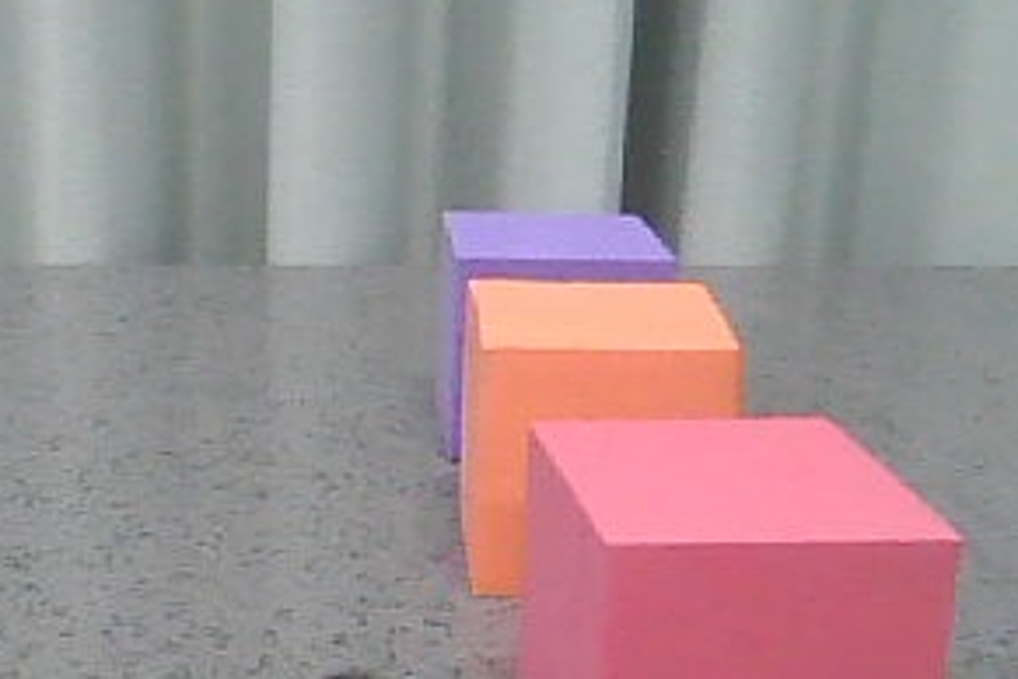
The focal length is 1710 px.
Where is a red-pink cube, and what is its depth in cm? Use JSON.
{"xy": [743, 586], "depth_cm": 28.5}
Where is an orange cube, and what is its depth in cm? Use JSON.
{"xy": [557, 348], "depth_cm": 38.6}
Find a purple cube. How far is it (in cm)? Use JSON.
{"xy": [488, 243], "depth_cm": 48.9}
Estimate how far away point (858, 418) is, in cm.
53.2
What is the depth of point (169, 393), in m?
0.55
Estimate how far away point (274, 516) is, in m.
0.45
